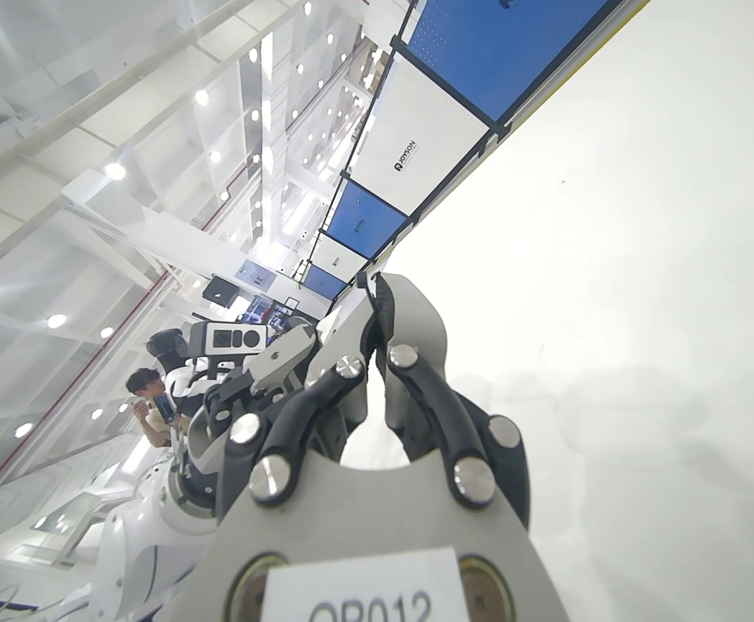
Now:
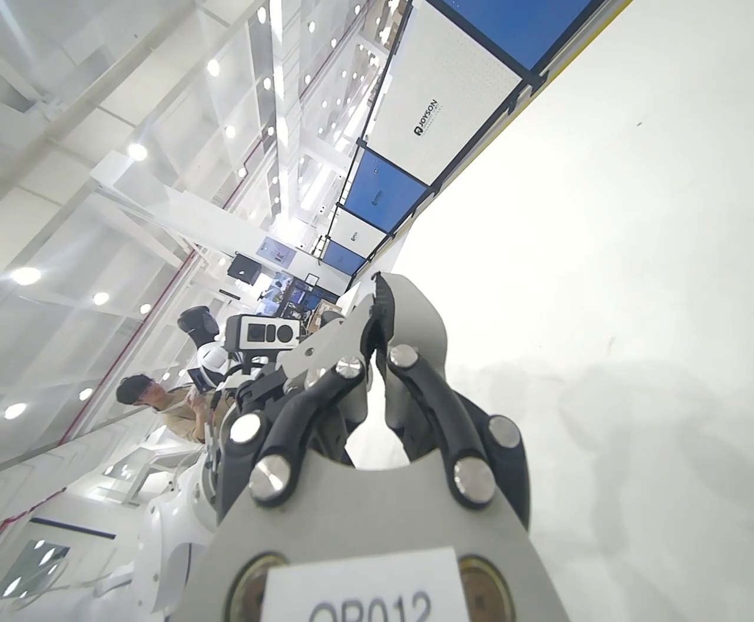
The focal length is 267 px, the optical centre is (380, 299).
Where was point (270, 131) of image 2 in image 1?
[255, 158]
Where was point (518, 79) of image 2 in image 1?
[486, 128]
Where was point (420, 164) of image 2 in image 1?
[400, 196]
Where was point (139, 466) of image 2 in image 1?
[80, 515]
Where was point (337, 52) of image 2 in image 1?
[324, 92]
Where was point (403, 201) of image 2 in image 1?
[384, 230]
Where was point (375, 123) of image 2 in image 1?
[358, 157]
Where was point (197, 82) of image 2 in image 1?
[184, 109]
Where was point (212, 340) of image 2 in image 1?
[183, 365]
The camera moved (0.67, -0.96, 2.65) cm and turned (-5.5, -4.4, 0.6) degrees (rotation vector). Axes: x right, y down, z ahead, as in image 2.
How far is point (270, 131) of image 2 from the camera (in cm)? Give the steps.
Match in image 1: (255, 158)
Lens distortion: small
With the camera's turn undone = (255, 158) rotated by (5.5, 4.4, -0.6) degrees = (271, 130)
Disparity in x = 271 - 270 = 1 px, too small to triangulate
Depth: about 612.3 cm
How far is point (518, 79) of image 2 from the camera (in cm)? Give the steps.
Match in image 1: (486, 128)
Lens distortion: small
With the camera's turn undone = (486, 128) rotated by (5.5, 4.4, -0.6) degrees = (517, 81)
Disparity in y = 81 - 79 = 2 px, too small to triangulate
Depth: about 203.7 cm
